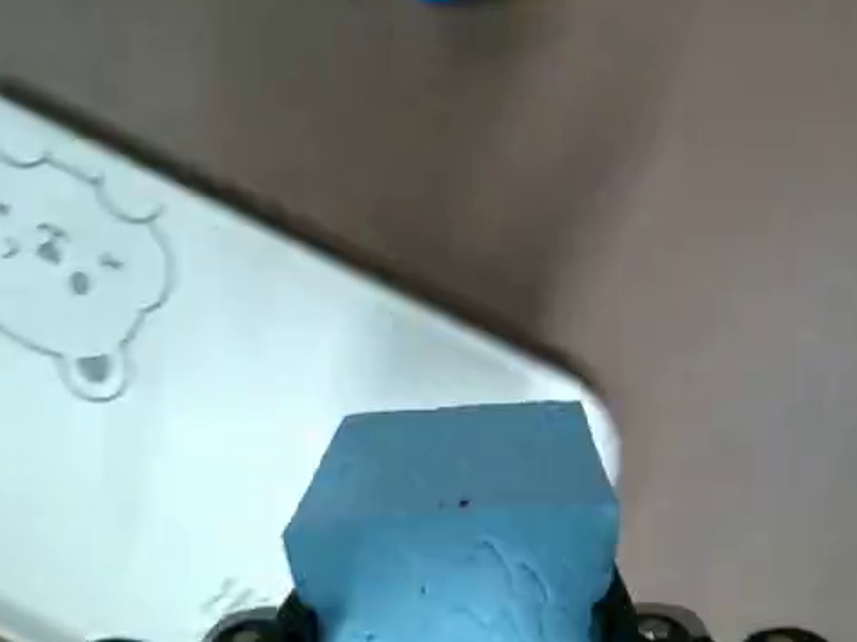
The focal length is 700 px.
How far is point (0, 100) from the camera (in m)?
0.259
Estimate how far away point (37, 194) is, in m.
0.265
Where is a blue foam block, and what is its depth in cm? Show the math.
Location: (449, 539)
Opposite edges: (293, 575), (610, 575)
Size in pixels = 610 − 293 = 317 px
Physical size ≈ 5.4 cm
Depth = focal length × physical size ÷ size in pixels = 700 × 5.4 ÷ 317 = 11.9 cm
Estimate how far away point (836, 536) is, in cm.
24.6
